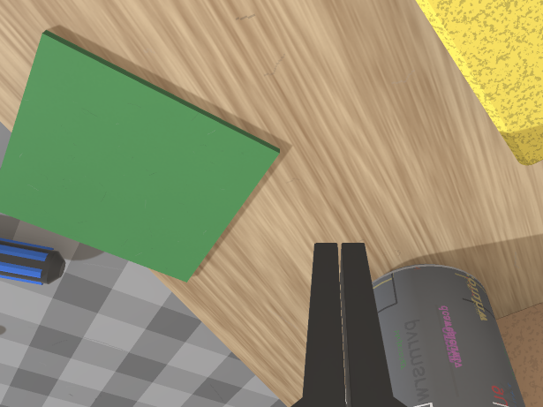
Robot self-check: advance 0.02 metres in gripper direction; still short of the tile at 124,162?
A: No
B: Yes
B
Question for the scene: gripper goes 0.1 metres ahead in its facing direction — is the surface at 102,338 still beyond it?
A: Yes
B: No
B
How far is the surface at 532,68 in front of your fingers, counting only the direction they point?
0.023 metres
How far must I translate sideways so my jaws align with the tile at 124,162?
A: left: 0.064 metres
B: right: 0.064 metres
A
